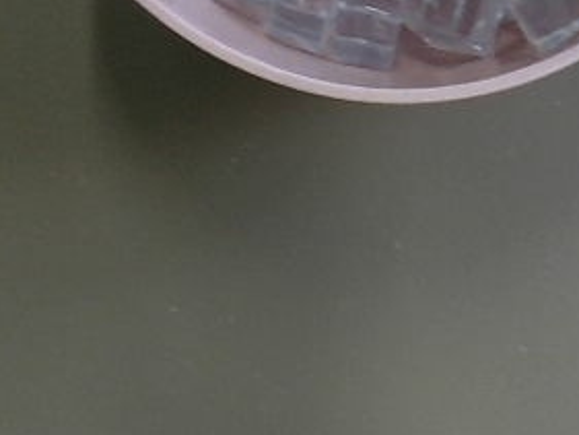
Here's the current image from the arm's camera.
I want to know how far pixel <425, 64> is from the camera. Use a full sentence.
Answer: Pixel <425, 64> sits 29.2 cm from the camera.
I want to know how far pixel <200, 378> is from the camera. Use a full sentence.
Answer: Pixel <200, 378> sits 34.7 cm from the camera.
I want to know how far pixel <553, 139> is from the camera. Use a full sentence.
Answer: Pixel <553, 139> sits 33.2 cm from the camera.
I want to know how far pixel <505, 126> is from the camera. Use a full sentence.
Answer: Pixel <505, 126> sits 33.4 cm from the camera.
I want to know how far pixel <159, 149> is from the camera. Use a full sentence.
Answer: Pixel <159, 149> sits 34.9 cm from the camera.
